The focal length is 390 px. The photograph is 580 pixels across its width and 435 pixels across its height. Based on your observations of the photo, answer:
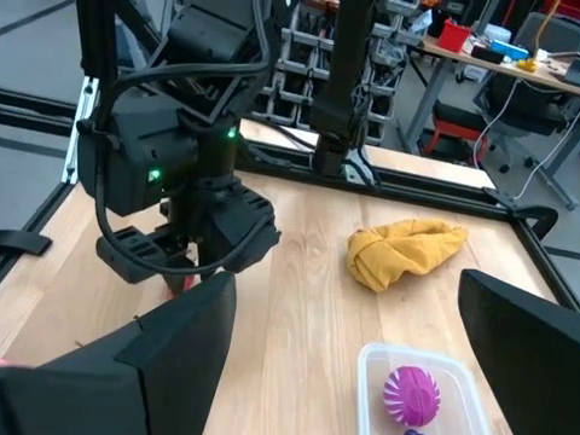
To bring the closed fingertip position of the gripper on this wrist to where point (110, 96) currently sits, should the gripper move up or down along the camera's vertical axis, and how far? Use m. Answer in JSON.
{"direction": "up", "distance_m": 0.095}

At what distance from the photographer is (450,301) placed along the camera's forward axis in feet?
1.729

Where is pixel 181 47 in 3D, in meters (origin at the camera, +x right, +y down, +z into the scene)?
(-0.077, -0.121, 0.283)

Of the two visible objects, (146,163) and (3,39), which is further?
(3,39)

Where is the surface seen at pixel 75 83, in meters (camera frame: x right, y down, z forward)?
(-1.290, -0.804, 2.408)

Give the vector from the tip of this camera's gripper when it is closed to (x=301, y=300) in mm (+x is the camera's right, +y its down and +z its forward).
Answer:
(-1, 82, 369)

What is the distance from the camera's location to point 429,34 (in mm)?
2080

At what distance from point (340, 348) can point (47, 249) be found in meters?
0.350

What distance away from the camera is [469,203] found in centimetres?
70.9

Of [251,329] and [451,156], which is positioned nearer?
[251,329]

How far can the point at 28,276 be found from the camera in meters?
0.423

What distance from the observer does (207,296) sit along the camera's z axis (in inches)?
3.43

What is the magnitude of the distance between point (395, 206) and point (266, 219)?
14.58 inches

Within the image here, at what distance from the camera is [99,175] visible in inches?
10.47

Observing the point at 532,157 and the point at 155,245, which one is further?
the point at 532,157

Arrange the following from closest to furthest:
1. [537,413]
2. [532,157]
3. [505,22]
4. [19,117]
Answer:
1. [537,413]
2. [19,117]
3. [532,157]
4. [505,22]

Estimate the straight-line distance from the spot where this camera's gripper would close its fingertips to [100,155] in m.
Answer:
0.214

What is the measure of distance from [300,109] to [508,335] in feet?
7.602

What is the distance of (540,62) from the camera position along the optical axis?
7.481ft

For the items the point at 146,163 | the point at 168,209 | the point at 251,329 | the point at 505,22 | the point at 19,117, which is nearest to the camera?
the point at 146,163

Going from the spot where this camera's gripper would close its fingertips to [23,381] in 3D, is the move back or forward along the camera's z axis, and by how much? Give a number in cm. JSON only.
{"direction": "back", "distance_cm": 6.9}

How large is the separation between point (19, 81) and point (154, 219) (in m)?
2.360

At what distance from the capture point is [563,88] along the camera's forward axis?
211.9cm

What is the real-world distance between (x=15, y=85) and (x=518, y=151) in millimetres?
3492

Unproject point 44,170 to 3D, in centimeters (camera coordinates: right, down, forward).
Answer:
(-109.3, -20.7, 178.4)

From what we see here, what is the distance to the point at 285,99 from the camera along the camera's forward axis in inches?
89.11

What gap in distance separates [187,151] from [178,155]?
0.034 ft
